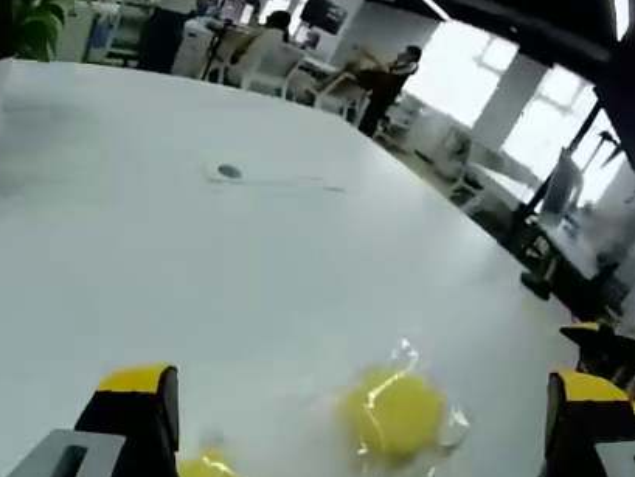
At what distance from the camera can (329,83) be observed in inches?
101.67

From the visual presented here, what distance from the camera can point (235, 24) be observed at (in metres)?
2.56

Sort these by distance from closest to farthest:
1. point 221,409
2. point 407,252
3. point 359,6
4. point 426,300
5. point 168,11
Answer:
1. point 221,409
2. point 426,300
3. point 407,252
4. point 168,11
5. point 359,6

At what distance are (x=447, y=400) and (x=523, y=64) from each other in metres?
4.92

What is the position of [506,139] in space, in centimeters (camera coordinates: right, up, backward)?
(255.5, 134.2, -378.3)

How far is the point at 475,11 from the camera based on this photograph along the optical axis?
11.452ft

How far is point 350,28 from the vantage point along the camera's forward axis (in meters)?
5.34

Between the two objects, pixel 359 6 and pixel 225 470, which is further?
pixel 359 6

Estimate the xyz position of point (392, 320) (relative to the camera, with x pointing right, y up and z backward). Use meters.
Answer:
(0.089, -0.102, -0.387)

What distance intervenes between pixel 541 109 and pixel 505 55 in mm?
1013

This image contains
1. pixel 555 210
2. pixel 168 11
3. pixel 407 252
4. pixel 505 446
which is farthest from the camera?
pixel 168 11

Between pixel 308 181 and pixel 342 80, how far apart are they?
2319 mm

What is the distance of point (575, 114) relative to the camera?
3.03 meters

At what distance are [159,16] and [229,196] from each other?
238.1 centimetres

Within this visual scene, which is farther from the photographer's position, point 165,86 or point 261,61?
point 261,61

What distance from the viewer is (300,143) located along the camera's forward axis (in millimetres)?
775

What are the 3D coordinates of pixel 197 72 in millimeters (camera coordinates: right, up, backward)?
(-1203, 1549, -2719)

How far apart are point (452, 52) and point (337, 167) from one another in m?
4.81

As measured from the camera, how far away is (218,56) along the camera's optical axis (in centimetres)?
267.6

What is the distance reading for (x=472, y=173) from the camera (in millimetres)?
2112

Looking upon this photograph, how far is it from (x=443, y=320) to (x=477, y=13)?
496.6cm

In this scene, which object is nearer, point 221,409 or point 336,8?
point 221,409

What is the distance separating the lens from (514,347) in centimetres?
43.9
